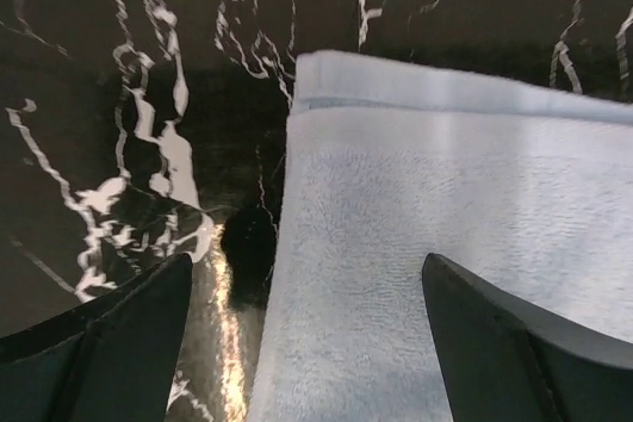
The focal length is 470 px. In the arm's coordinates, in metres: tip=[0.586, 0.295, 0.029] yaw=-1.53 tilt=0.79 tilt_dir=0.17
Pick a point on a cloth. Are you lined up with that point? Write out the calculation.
Cloth: at (564, 211)
Going straight down, the gripper lands at: (310, 258)
Offset right in the picture: about 0.083 m
Offset up in the picture: about 0.016 m
Picture right, in the arm's axes = (cos(yaw), sin(yaw)) = (cos(-1.53), sin(-1.53)) = (0.041, -0.999)
Picture up, in the arm's axes = (-sin(yaw), cos(yaw)) = (0.999, 0.041)
Move = offset right * picture right + offset up * picture up = 0.083 * (0.041, -0.999) + 0.016 * (0.999, 0.041) = (0.019, -0.082) m
Goal = tip + move = (0.586, 0.295) + (0.019, -0.082) = (0.605, 0.213) m
Distance to move = sqrt(0.019^2 + (-0.082)^2) = 0.084 m
Lined up (within 0.02 m)? 0.084 >= 0.02, so no
